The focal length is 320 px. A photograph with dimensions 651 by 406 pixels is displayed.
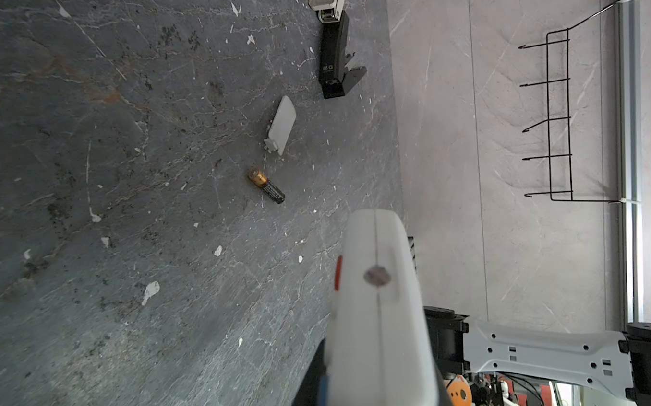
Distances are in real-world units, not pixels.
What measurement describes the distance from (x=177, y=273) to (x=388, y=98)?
0.56 metres

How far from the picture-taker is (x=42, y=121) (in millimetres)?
164

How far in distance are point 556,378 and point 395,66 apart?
25.70 inches

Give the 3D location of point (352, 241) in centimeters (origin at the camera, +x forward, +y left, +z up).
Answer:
(7.7, -0.7, -0.8)

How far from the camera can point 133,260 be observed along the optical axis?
0.662 ft

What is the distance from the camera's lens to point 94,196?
0.601 feet

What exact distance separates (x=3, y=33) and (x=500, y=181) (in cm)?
77.8

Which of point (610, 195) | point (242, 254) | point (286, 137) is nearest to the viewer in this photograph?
point (242, 254)

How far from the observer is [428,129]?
0.76 metres

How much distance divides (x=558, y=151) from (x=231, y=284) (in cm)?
70.8

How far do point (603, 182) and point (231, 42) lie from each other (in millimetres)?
756

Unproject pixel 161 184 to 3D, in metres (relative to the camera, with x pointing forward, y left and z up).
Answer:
(0.215, 0.098, 0.012)

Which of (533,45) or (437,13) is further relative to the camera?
(437,13)

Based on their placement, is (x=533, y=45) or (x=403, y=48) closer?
(x=533, y=45)

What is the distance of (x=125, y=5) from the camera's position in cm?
19.3

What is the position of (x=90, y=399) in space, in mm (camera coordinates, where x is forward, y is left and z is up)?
(185, 111, -88)

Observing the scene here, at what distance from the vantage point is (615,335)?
1.168 ft

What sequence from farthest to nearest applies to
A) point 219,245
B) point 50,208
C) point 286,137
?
point 286,137 → point 219,245 → point 50,208

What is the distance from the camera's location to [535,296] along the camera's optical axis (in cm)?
72.5

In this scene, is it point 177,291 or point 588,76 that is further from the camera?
point 588,76

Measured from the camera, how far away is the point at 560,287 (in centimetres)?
69.5

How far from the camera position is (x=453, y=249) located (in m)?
0.79

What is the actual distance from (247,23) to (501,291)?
30.53 inches
